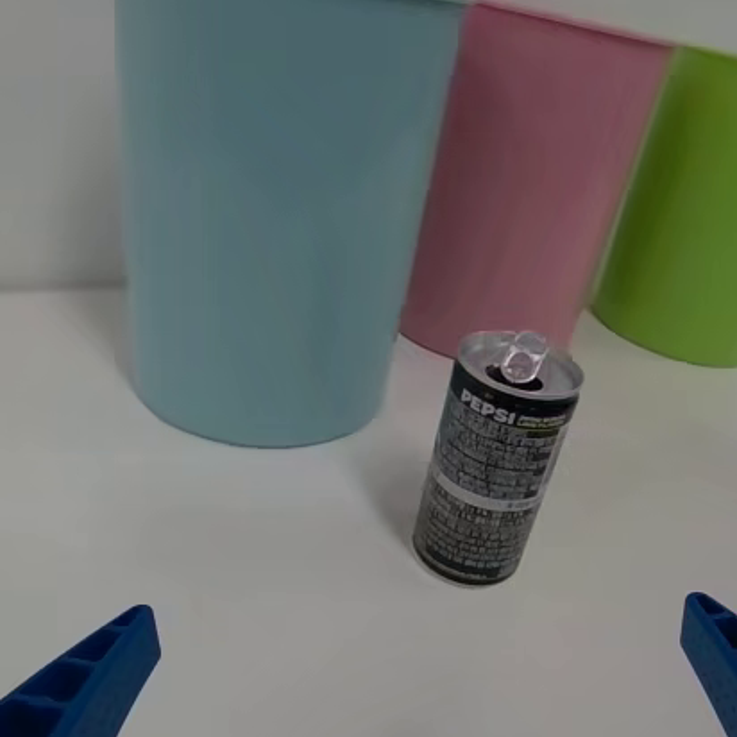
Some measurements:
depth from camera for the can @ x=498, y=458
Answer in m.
0.280

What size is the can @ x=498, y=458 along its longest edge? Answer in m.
0.115

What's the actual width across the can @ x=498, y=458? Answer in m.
0.050

